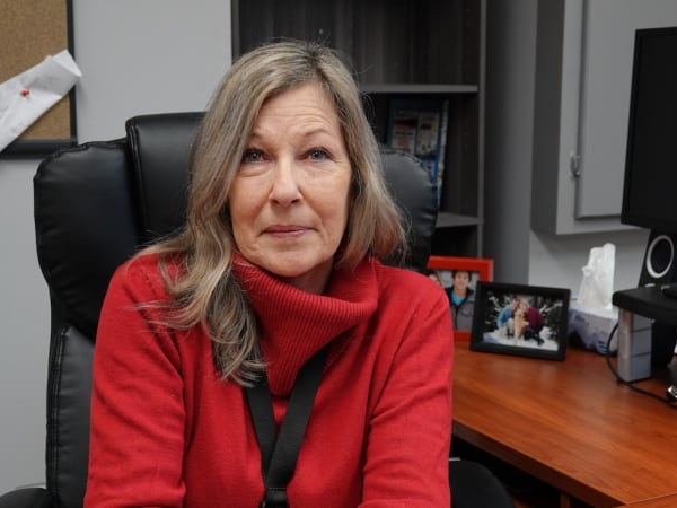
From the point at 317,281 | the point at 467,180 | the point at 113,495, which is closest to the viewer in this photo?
the point at 113,495

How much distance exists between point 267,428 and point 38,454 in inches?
47.0

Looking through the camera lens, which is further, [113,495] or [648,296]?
[648,296]

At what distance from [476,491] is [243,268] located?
46 cm

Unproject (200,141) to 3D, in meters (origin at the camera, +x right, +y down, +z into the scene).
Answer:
(-0.19, -0.15, 1.36)

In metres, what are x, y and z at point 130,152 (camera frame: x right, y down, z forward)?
(-0.32, -0.16, 1.54)

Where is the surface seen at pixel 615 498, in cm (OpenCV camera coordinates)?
(38, 33, 133)

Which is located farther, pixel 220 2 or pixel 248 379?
pixel 220 2

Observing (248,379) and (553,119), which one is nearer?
(248,379)

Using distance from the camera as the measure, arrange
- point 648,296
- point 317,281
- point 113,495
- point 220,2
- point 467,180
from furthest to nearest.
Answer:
1. point 467,180
2. point 220,2
3. point 648,296
4. point 317,281
5. point 113,495

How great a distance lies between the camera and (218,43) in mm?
2371

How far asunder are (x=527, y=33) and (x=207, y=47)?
3.07 feet

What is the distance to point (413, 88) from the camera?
2.64m

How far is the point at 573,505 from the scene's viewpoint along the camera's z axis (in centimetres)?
148

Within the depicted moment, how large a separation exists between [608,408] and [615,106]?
1.23 metres

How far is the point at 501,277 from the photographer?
2.94 meters

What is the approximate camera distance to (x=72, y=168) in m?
1.50

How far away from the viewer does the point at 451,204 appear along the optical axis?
113 inches

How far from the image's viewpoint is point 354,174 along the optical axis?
1397 mm

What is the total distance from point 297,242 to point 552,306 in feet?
2.85

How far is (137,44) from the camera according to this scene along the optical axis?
7.53ft

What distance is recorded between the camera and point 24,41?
219cm

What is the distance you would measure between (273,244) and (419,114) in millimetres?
1643
